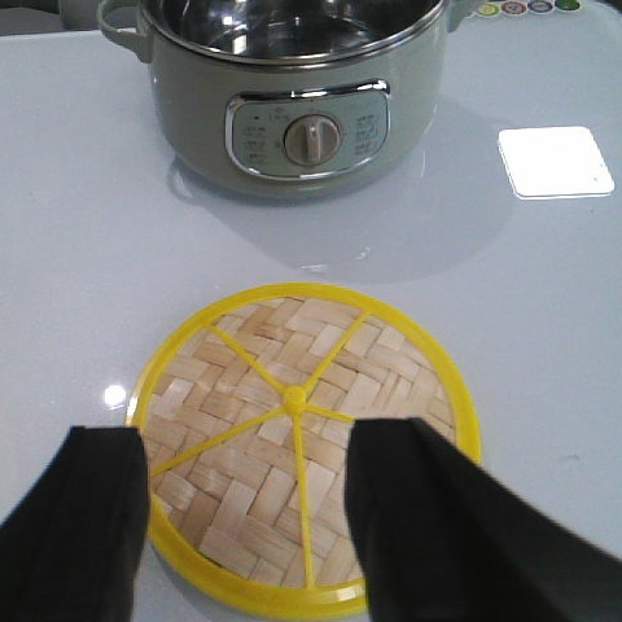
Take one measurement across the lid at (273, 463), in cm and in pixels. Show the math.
Real size ~ 22.2 cm
Edge pixels: (187, 577), (392, 307)
Size in pixels = sqrt((392 - 187)**2 + (577 - 307)**2) = 339 px
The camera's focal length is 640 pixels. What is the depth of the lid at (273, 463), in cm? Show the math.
Distance from the camera = focal length * real size / size in pixels = 640 * 22.2 / 339 = 41.9 cm
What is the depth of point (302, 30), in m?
0.60
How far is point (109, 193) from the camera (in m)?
0.57
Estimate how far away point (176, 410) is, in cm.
40.7
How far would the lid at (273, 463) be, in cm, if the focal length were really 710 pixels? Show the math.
Distance from the camera = focal length * real size / size in pixels = 710 * 22.2 / 339 = 46.5 cm
